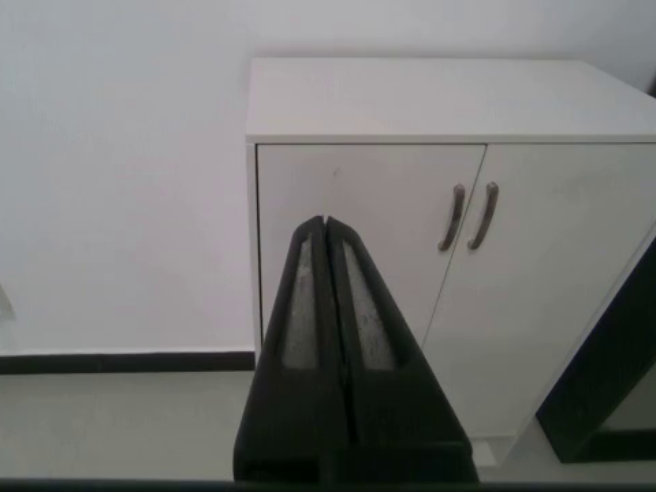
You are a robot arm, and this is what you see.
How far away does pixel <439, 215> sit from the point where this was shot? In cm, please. I'd estimate 55.9 cm.
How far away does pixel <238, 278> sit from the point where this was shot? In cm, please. I'd estimate 96.5 cm.
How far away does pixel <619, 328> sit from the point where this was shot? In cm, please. I'd estimate 86.1 cm.
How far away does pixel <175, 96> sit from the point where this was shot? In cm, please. I'd estimate 70.8 cm.
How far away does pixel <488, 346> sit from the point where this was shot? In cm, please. I'd estimate 74.3 cm.
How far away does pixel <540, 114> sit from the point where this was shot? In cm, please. I'd estimate 54.5 cm.
